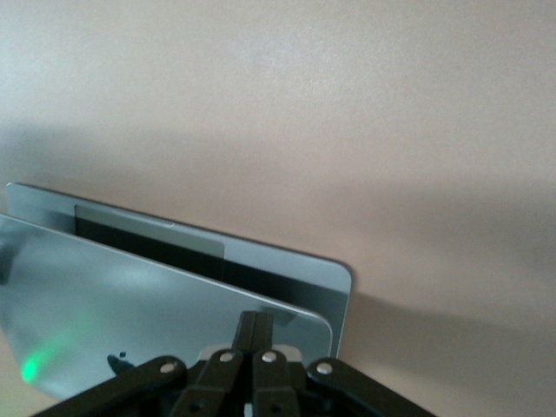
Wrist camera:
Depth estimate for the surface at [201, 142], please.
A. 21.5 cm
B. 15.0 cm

A

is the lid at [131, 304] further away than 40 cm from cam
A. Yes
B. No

B

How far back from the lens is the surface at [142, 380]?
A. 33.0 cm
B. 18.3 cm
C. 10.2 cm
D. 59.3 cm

C

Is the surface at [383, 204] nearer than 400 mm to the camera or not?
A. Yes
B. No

A

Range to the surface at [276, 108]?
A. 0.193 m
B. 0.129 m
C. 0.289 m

A

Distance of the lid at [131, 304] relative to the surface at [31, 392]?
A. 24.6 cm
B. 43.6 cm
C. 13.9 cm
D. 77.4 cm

A

